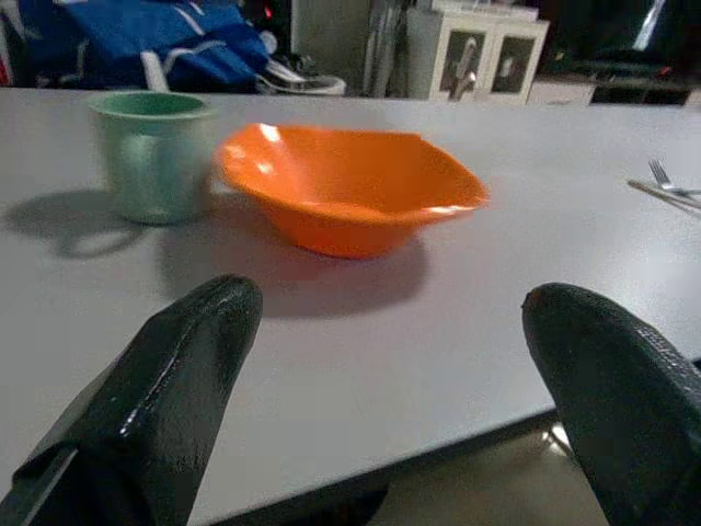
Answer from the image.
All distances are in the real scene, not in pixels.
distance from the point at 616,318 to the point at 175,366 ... 74 millimetres
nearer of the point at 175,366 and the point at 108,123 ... the point at 175,366
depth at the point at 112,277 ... 271 millimetres
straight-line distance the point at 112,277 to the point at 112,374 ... 237 millimetres
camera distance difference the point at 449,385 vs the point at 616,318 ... 150 millimetres
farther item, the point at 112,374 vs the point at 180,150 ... the point at 180,150
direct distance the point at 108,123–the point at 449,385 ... 265 millimetres
